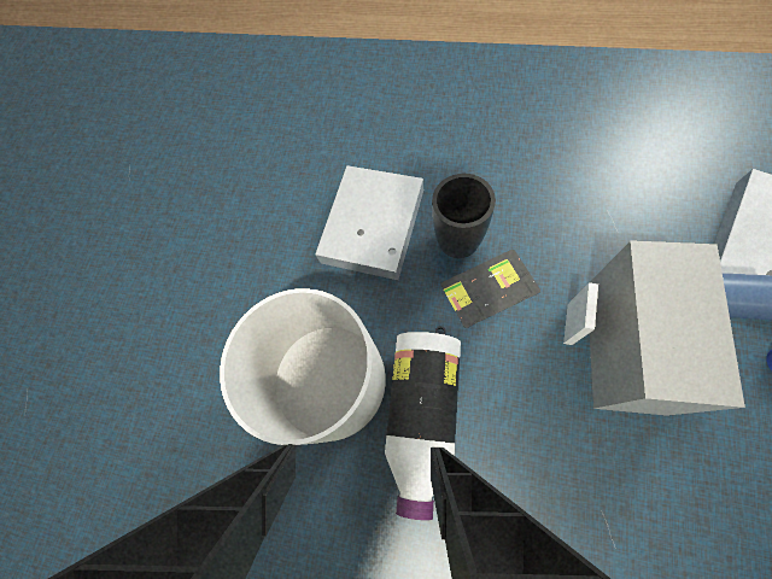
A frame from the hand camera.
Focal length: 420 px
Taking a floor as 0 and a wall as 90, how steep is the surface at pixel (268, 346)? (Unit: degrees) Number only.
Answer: 89
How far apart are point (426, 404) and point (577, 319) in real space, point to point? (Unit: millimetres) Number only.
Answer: 155
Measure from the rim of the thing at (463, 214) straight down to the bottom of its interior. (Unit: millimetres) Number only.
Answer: 75
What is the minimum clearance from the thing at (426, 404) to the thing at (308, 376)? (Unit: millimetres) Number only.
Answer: 9
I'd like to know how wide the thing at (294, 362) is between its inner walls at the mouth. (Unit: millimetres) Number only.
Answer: 110
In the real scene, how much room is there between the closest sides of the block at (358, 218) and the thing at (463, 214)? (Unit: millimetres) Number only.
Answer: 26
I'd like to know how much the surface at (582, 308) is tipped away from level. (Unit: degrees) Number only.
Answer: 89
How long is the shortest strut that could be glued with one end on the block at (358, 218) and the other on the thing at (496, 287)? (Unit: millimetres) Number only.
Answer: 45
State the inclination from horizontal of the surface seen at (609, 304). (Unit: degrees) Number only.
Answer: 90
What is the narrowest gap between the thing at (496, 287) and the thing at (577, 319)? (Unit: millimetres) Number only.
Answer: 28
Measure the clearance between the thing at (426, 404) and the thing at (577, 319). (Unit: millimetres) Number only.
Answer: 99
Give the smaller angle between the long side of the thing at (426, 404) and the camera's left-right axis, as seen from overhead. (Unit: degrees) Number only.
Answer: 83
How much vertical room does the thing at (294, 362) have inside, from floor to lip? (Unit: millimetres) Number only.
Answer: 104
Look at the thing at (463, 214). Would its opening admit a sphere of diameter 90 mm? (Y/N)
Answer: N
